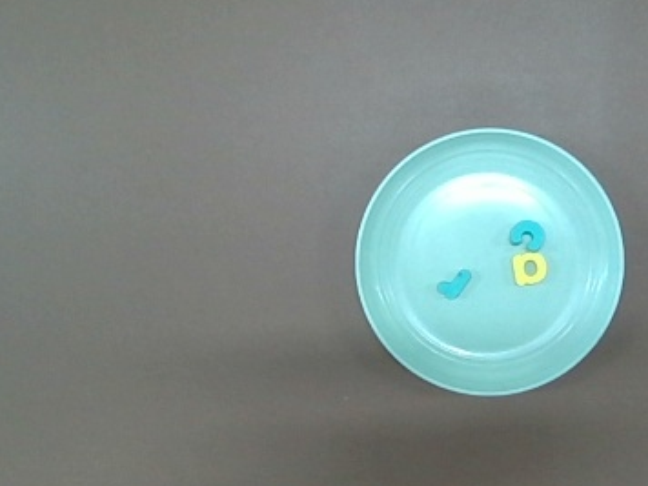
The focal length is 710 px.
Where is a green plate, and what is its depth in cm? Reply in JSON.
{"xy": [488, 261], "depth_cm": 53.8}
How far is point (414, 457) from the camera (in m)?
0.564
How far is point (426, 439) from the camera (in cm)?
56.2
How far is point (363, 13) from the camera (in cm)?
52.8
